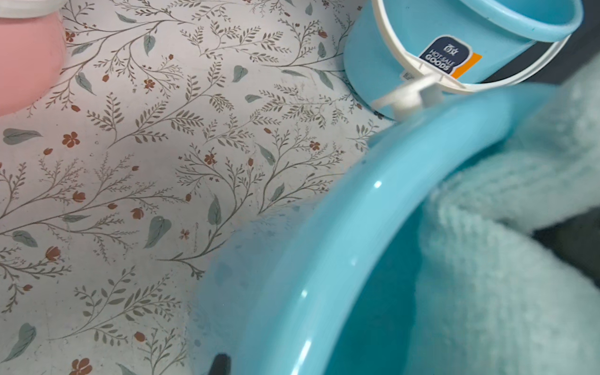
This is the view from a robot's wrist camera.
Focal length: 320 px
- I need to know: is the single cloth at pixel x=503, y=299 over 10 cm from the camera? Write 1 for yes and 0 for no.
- 0
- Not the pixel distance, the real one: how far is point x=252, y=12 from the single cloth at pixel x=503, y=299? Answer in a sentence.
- Point x=252, y=12 and the single cloth at pixel x=503, y=299 sit about 49.3 cm from each other.
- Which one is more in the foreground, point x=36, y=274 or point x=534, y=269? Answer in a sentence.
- Looking at point x=36, y=274 and point x=534, y=269, the camera sits closer to point x=534, y=269.
